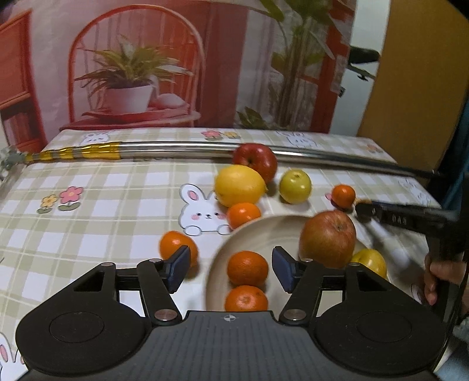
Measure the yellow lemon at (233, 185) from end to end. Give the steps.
Physical size ≈ 6.1 cm
Edges: (214, 188), (264, 181)
Apparent size = √((264 − 214)² + (188 − 181)²) = 50 px
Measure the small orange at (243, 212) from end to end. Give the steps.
Physical size ≈ 3.6 cm
Edges: (227, 220), (257, 206)
Apparent size = √((257 − 227)² + (220 − 206)²) = 33 px
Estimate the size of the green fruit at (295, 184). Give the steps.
Physical size ≈ 4.8 cm
Edges: (295, 169), (295, 204)
Apparent size = 204 − 169 = 35 px
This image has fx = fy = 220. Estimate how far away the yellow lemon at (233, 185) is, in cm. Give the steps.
Depth = focal length × physical size / apparent size = 220 × 6.1 / 50 = 26.8 cm
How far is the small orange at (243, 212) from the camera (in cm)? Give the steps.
Depth = focal length × physical size / apparent size = 220 × 3.6 / 33 = 24.0 cm
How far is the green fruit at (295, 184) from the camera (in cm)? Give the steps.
Depth = focal length × physical size / apparent size = 220 × 4.8 / 35 = 30.2 cm
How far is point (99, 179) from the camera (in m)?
0.294
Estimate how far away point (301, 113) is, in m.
0.699
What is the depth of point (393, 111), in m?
0.483
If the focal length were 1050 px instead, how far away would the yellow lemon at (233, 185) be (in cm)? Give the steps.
Depth = focal length × physical size / apparent size = 1050 × 6.1 / 50 = 128.1 cm
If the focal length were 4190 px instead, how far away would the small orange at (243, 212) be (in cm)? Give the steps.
Depth = focal length × physical size / apparent size = 4190 × 3.6 / 33 = 457.1 cm
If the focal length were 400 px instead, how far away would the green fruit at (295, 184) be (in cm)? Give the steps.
Depth = focal length × physical size / apparent size = 400 × 4.8 / 35 = 54.9 cm
